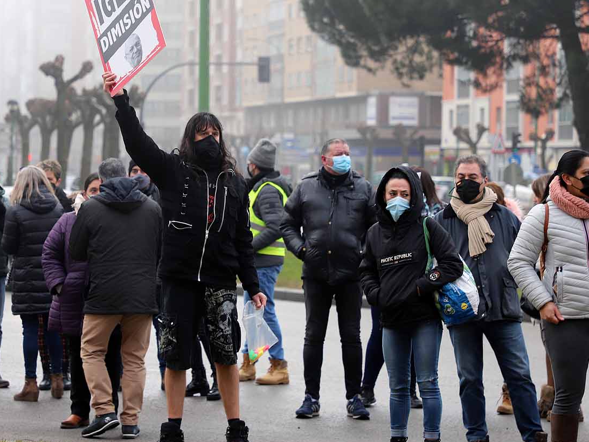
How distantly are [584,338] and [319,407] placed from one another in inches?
207

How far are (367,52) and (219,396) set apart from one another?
42.3 meters

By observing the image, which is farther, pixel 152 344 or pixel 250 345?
pixel 152 344

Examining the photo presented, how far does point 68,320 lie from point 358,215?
2291 millimetres

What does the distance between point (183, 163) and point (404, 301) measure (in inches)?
55.6

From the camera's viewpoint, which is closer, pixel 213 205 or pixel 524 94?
pixel 213 205

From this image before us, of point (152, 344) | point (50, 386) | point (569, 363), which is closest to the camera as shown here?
point (569, 363)

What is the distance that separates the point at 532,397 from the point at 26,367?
5.08 m

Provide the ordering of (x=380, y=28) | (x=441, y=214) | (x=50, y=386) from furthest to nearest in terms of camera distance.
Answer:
(x=380, y=28) → (x=50, y=386) → (x=441, y=214)

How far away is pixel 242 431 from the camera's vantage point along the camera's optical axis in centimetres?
1317

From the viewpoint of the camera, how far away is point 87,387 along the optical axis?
15.7 meters

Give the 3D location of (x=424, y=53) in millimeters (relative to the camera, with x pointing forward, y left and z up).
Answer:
(61471, -3317, 4274)

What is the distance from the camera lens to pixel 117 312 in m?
14.6

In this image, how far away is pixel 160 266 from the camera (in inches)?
516

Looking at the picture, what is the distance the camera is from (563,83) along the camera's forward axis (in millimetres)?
63511

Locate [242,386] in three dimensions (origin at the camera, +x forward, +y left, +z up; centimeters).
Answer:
(1921, 41, -132)

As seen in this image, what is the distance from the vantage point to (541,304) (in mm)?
11972

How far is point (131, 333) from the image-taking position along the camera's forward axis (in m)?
15.1

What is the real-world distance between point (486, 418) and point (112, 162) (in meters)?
3.34

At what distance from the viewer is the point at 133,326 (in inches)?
591

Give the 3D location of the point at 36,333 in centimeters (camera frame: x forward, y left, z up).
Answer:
(1798, 193, -84)

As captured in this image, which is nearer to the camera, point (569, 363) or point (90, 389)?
point (569, 363)

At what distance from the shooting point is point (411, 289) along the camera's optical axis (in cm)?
1306
